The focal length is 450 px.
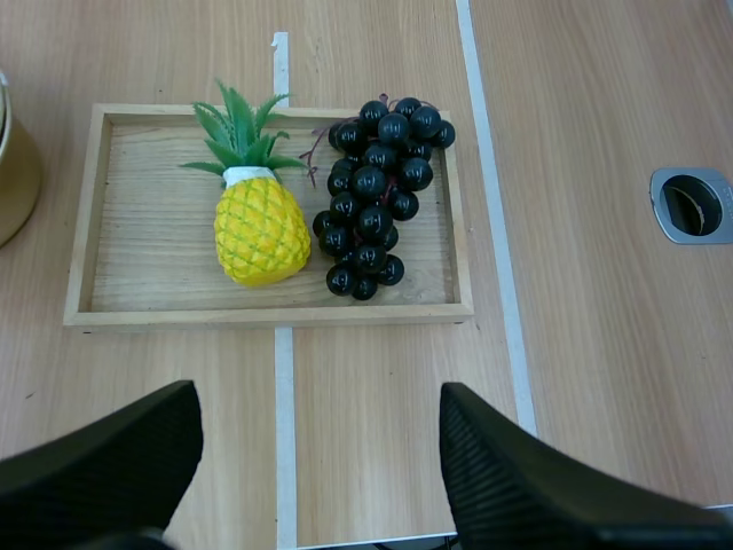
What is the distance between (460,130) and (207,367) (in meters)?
0.265

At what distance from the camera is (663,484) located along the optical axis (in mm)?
304

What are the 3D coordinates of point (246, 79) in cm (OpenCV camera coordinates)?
(-9.9, -16.1, 35.5)

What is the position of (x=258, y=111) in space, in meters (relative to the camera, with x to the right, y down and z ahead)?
(-0.073, -0.110, 0.290)

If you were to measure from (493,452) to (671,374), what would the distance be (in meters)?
0.321

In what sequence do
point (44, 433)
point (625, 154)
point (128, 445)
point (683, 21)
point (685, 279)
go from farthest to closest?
point (683, 21)
point (625, 154)
point (685, 279)
point (44, 433)
point (128, 445)

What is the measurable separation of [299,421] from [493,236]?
195 mm

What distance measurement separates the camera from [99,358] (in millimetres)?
288

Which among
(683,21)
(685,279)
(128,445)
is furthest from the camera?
(683,21)

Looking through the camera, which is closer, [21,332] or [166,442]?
[166,442]

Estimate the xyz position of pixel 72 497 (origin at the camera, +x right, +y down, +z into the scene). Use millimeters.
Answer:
(-47, 35, 70)

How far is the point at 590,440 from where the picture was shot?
12.05 inches

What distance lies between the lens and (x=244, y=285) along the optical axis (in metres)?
0.278

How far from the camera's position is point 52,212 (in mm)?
310

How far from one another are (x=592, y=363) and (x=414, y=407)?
136 millimetres

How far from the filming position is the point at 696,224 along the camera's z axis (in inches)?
14.31

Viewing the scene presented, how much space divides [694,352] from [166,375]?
381 mm

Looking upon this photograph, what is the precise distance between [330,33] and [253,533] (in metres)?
0.382

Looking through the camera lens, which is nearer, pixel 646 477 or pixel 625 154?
pixel 646 477

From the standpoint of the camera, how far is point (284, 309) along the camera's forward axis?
0.937ft

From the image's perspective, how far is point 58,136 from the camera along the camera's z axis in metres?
0.326

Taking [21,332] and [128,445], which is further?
[21,332]

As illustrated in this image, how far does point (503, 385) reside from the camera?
0.310 meters
